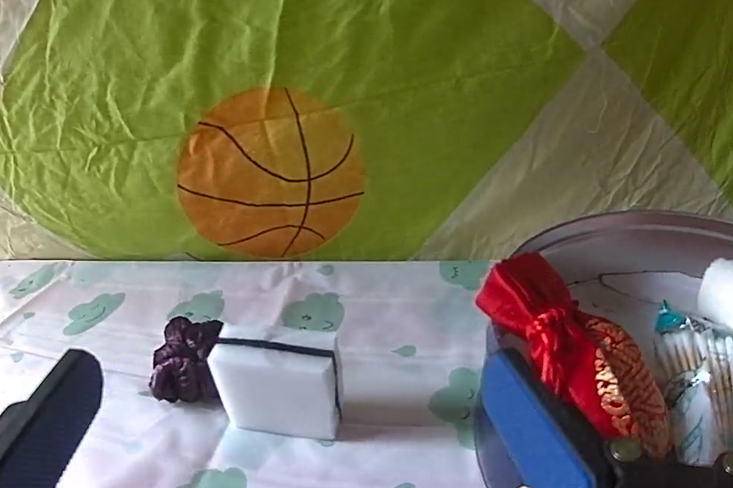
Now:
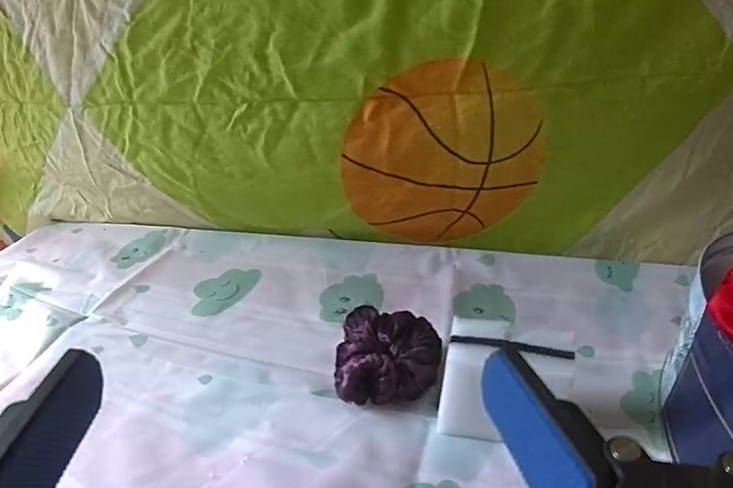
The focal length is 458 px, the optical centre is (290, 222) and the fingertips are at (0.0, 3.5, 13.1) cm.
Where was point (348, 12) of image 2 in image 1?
[165, 58]
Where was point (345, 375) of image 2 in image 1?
[154, 376]
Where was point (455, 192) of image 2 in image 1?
[284, 209]
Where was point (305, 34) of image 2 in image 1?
[133, 81]
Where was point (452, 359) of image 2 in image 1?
[216, 358]
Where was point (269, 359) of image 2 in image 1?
[112, 367]
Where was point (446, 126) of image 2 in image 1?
[260, 150]
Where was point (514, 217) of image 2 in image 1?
[351, 228]
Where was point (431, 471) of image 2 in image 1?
[221, 459]
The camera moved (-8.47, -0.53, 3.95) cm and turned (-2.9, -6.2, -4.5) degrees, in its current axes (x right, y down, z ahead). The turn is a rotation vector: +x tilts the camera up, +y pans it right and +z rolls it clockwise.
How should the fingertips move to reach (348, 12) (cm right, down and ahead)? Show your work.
Same point in image 1: (165, 58)
Lens distortion: too large to triangulate
Estimated depth ≈ 27.3 cm
Right of the camera ≈ 3.8 cm
Down from the camera ≈ -13.6 cm
From the fingertips = (right, down, depth) − fingertips = (3.8, -13.6, 27.3) − (0.0, 3.5, 13.1) = (3.8, -17.1, 14.2) cm
If I closed now, would that point be between the fingertips? no
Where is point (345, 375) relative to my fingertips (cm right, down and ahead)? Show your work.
Same point in image 1: (154, 376)
Lens distortion: too large to triangulate
Estimated depth ≈ 21.7 cm
Right of the camera ≈ 2.7 cm
Down from the camera ≈ 7.6 cm
From the fingertips = (right, down, depth) − fingertips = (2.7, 7.6, 21.7) − (0.0, 3.5, 13.1) = (2.7, 4.1, 8.6) cm
If I closed now, would that point be between the fingertips? no
